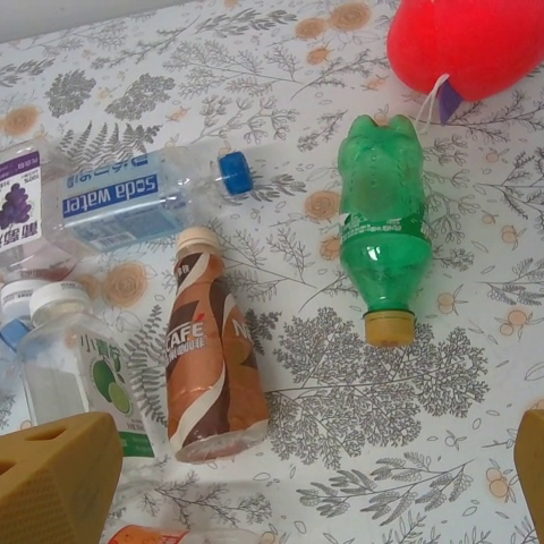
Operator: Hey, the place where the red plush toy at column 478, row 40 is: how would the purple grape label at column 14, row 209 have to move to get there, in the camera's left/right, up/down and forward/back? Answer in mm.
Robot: Right 360 millimeters, up 102 millimeters, back 74 millimeters.
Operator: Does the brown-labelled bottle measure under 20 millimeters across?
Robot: No.
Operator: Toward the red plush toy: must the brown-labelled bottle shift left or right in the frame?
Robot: Right.
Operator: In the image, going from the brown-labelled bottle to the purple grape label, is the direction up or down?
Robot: Up.
